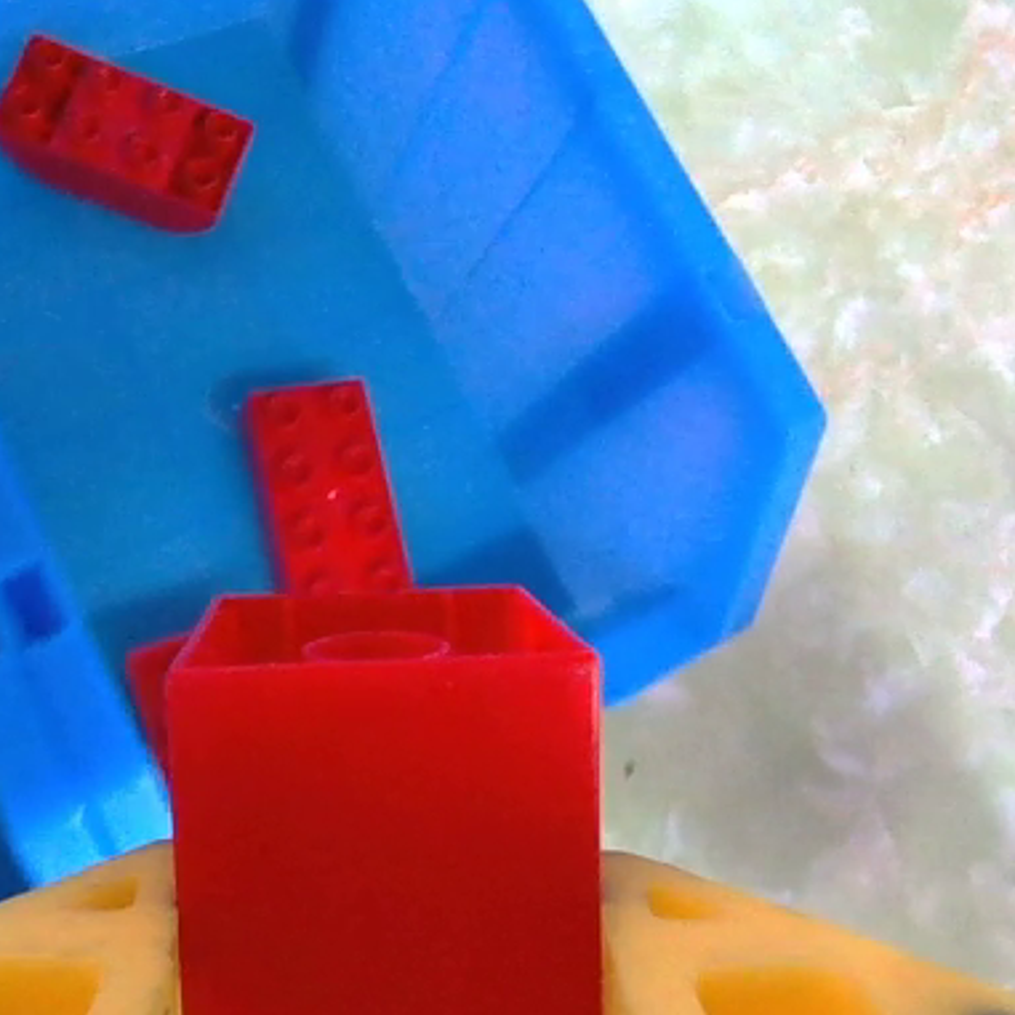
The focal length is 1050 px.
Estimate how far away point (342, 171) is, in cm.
31.4
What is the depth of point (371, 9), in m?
0.27
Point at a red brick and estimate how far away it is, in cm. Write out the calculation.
Location: (382, 864)
Opposite edges: (176, 879), (596, 861)
Size in pixels = √((596 − 176)² + (879 − 861)²) = 420 px
True size ≈ 3.0 cm
Distance from the camera = focal length × true size / size in pixels = 1050 × 3.0 / 420 = 7.5 cm
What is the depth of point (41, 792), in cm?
15.1
